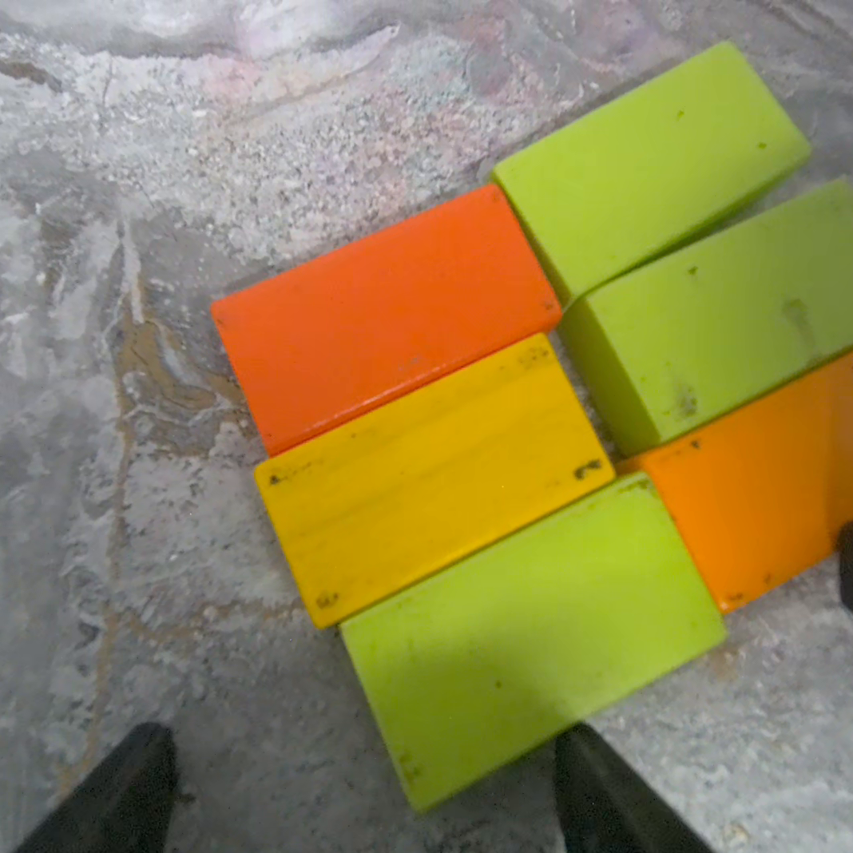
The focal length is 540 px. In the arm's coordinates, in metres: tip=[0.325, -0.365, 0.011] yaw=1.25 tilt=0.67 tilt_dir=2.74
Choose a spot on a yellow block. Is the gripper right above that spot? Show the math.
Yellow block: at (402, 490)
Where the gripper would land: (367, 755)
Gap right in the image ≈ 0.005 m
Gap up in the image ≈ 0.042 m
Image right, in the arm's axes = (cos(yaw), sin(yaw)) = (cos(1.25), sin(1.25)) = (0.315, 0.949)
Image up, in the arm's axes = (-sin(yaw), cos(yaw)) = (-0.949, 0.315)
Move = gap right × image right + gap up × image up = 0.005 × (0.315, 0.949) + 0.042 × (-0.949, 0.315) = (-0.038, 0.018) m
New position = tip + move = (0.325, -0.365) + (-0.038, 0.018) = (0.287, -0.347) m
Length of the move = √((-0.038)² + 0.018²) = 0.042 m
Lined up (within 0.02 m)? 0.042 ≥ 0.02, so no
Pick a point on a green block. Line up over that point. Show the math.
Green block: at (519, 640)
Where the gripper would land: (367, 755)
Gap right in the image ≈ 0.023 m
Gap up in the image ≈ 0.019 m
Image right, in the arm's axes = (cos(yaw), sin(yaw)) = (cos(1.25), sin(1.25)) = (0.315, 0.949)
Image up, in the arm's axes = (-sin(yaw), cos(yaw)) = (-0.949, 0.315)
Move = gap right × image right + gap up × image up = 0.023 × (0.315, 0.949) + 0.019 × (-0.949, 0.315) = (-0.011, 0.028) m
New position = tip + move = (0.325, -0.365) + (-0.011, 0.028) = (0.314, -0.337) m
Length of the move = √((-0.011)² + 0.028²) = 0.030 m
Already lined up (within 0.02 m)? 0.030 ≥ 0.02, so no
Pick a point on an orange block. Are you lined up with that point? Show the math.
Orange block: at (386, 314)
Where the gripper would land: (367, 755)
Gap right in the image ≈ 0.003 m
Gap up in the image ≈ 0.071 m
Image right, in the arm's axes = (cos(yaw), sin(yaw)) = (cos(1.25), sin(1.25)) = (0.315, 0.949)
Image up, in the arm's axes = (-sin(yaw), cos(yaw)) = (-0.949, 0.315)
Move = gap right × image right + gap up × image up = 0.003 × (0.315, 0.949) + 0.071 × (-0.949, 0.315) = (-0.066, 0.025) m
New position = tip + move = (0.325, -0.365) + (-0.066, 0.025) = (0.259, -0.340) m
Length of the move = √((-0.066)² + 0.025²) = 0.071 m
Lined up (within 0.02 m)? 0.071 ≥ 0.02, so no
